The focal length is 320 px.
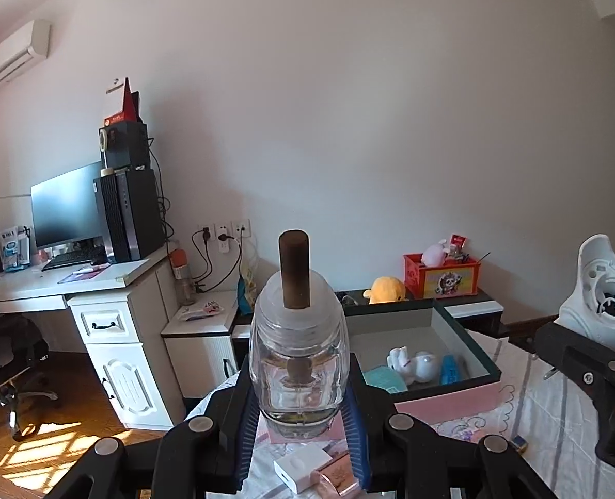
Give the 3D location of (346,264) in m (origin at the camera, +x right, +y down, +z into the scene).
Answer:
(0.190, 0.072, 1.536)

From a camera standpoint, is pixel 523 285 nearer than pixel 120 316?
No

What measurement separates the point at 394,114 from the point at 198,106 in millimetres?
924

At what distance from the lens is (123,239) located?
1132 mm

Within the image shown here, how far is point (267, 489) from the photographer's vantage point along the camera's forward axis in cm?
24.5

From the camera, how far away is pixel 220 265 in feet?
4.903

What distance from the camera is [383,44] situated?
1308 millimetres

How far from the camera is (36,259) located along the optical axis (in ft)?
4.671

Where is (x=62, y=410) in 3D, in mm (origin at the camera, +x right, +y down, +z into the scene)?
(-1340, 842, 1180)

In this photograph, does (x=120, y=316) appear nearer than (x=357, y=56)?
Yes

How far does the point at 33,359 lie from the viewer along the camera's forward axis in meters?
1.091

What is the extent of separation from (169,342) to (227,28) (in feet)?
4.918

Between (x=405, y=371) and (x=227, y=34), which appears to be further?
(x=227, y=34)

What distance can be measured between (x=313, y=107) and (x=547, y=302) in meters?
1.856

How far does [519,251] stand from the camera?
155.5cm

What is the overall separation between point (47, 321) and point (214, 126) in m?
1.716

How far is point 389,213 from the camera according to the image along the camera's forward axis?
1489 mm

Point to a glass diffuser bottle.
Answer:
(299, 354)
